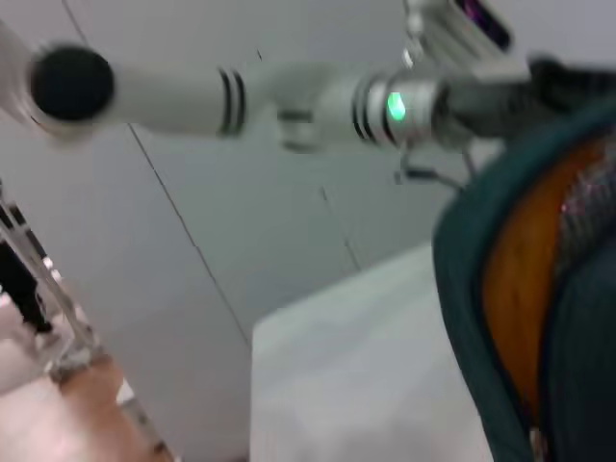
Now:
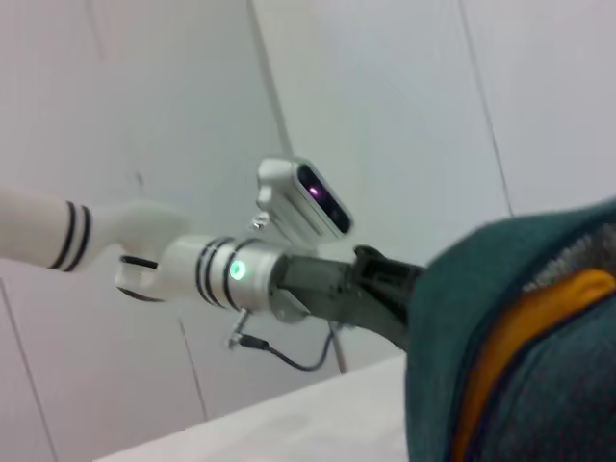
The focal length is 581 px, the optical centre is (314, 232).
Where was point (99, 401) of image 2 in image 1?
[269, 266]
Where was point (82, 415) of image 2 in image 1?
[257, 279]
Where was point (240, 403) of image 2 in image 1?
[395, 256]
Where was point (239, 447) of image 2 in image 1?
[407, 289]
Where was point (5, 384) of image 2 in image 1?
[189, 260]
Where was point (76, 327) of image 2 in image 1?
[237, 204]
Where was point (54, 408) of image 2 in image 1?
[233, 276]
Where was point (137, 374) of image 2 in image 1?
[297, 240]
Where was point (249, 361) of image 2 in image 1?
[398, 217]
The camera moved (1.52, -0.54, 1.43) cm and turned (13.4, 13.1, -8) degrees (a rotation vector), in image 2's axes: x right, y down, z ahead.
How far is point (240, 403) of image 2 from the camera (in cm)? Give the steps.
Same point in image 1: (395, 256)
Lens distortion: small
With the camera's turn undone = (395, 256) rotated by (-13.4, -13.1, 8) degrees = (248, 398)
Disparity in x = 248 − 240 = 8 px, too small to triangulate
Depth ≈ 144.1 cm
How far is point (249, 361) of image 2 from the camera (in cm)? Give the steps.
Same point in image 1: (398, 217)
Lens distortion: small
With the camera's turn undone = (398, 217) rotated by (-13.4, -13.1, 8) degrees = (256, 357)
Disparity in x = 256 − 249 = 7 px, too small to triangulate
Depth ≈ 144.1 cm
